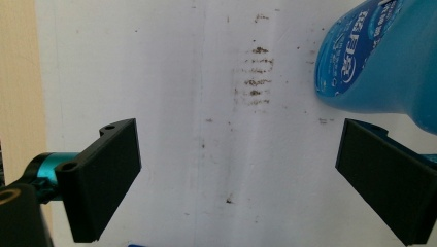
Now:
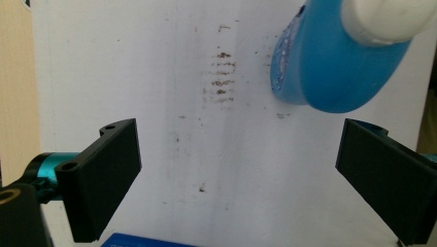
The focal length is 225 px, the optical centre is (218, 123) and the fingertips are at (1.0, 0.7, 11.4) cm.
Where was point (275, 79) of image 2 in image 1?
[328, 81]
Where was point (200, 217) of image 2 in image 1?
[226, 230]
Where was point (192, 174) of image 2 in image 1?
[218, 184]
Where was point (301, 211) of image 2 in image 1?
[340, 226]
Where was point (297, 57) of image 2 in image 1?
[402, 55]
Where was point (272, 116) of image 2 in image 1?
[313, 122]
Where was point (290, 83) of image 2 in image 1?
[368, 91]
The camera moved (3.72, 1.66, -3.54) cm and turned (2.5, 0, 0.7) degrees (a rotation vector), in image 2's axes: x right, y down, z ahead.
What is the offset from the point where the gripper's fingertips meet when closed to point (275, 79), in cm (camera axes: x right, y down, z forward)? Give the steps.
Match in image 1: (328, 81)
Lens distortion: small
With the camera's turn undone = (328, 81) rotated by (-2.5, 0, -0.7) degrees = (327, 90)
Disparity in x = 327 - 275 = 52 px
Pixels from centre = 327 - 218 = 109 px
Depth = (focal length * move right - pixels from centre * move ahead) / disparity = (225 * 3.72 - 109 * (-3.54)) / 52 = (837 - (-385.86)) / 52 = 1222.86 / 52 = 23.5 cm
Right of the camera = (x - centre x) * depth / focal length = (275 - 218) * 23.5 / 225 = 6.0 cm
Down from the camera = (y - centre y) * depth / focal length = (79 - 123) * 23.5 / 225 = -4.6 cm
From the fingertips = (right, down, depth) - fingertips = (6.0, -4.6, 23.5) - (1.0, 0.7, 11.4) = (5.0, -5.3, 12.1) cm
Between the fingers? no
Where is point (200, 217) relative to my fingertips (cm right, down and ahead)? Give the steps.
Match in image 1: (226, 230)
Lens distortion: small
With the camera's turn undone = (226, 230) rotated by (-2.5, 0, -0.7) degrees = (228, 242)
Disparity in x = 228 - 200 = 28 px
Pixels from centre = 228 - 218 = 10 px
Depth = (focal length * move right - pixels from centre * move ahead) / disparity = (225 * 3.72 - 10 * (-3.54)) / 28 = (837 - (-35.4)) / 28 = 872.4 / 28 = 31.2 cm
Right of the camera = (x - centre x) * depth / focal length = (200 - 218) * 31.2 / 225 = -2.5 cm
Down from the camera = (y - centre y) * depth / focal length = (217 - 123) * 31.2 / 225 = 13.0 cm
From the fingertips = (right, down, depth) - fingertips = (-2.5, 13.0, 31.2) - (1.0, 0.7, 11.4) = (-3.5, 12.3, 19.8) cm
Between the fingers? no
